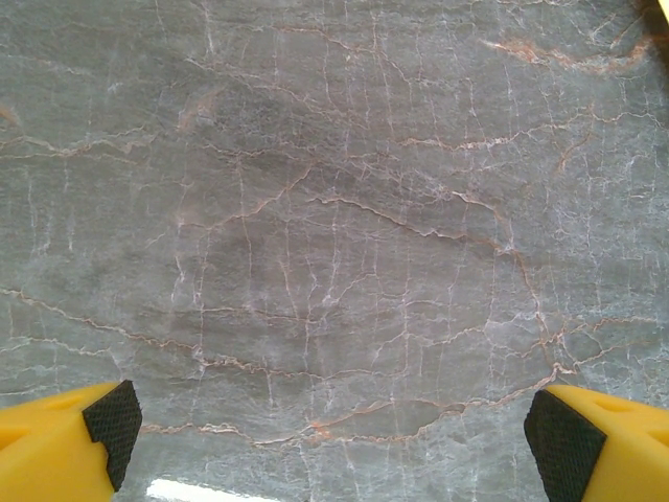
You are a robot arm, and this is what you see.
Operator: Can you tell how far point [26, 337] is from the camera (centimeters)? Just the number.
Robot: 15.2
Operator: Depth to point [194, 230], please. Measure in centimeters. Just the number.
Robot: 16.8
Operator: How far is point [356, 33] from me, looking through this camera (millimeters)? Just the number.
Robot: 188
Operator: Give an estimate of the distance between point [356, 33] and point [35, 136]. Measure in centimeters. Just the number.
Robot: 14.1
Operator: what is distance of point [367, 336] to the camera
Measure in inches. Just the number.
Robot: 7.2
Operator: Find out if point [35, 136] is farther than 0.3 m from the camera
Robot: nope
